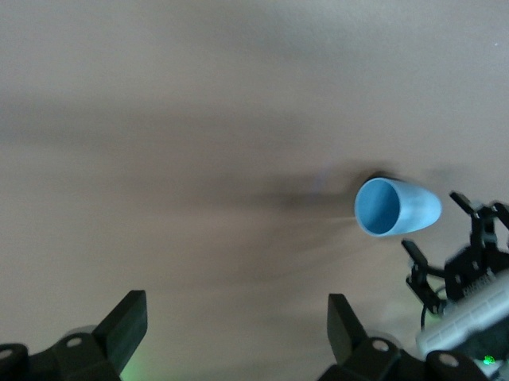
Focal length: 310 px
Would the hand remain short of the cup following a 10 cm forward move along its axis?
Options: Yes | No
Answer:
Yes
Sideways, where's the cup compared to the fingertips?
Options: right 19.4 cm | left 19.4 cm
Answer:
right 19.4 cm
